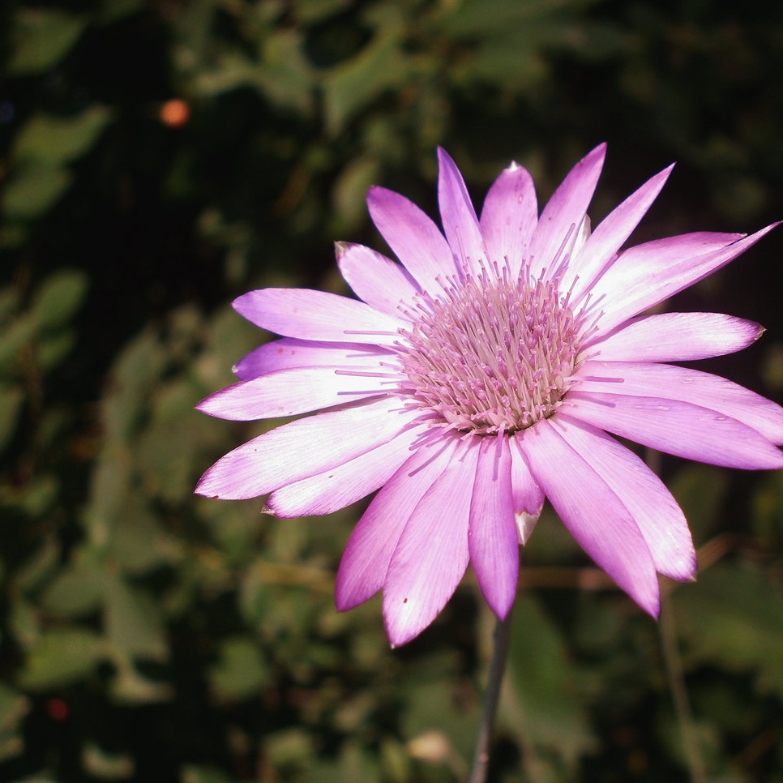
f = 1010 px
the pink flower physical width (centimetres) ... 4.3
width of the disk floret in scene (centimetres) ... 1.3
distance camera to the pink flower (centimetres) ... 8.1
